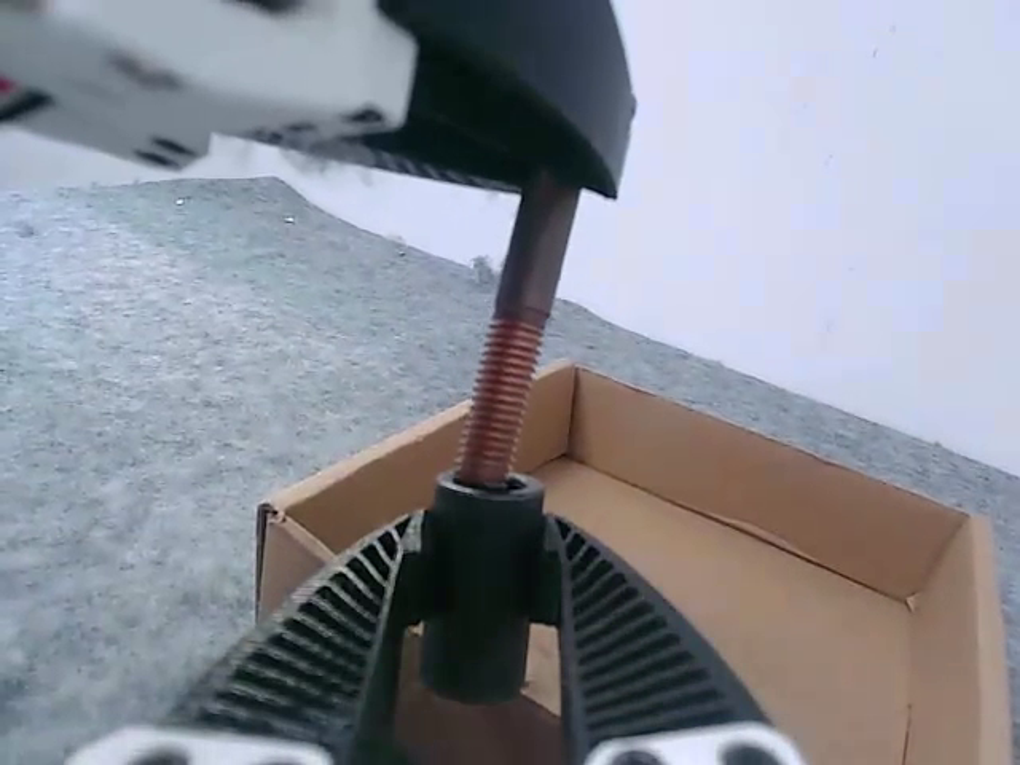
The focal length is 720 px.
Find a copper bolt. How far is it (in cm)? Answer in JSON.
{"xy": [533, 266], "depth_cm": 11.0}
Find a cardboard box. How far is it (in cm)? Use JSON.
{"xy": [840, 588], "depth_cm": 24.5}
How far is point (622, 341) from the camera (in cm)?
44.4
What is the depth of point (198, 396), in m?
0.296
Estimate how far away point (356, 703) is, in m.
0.080
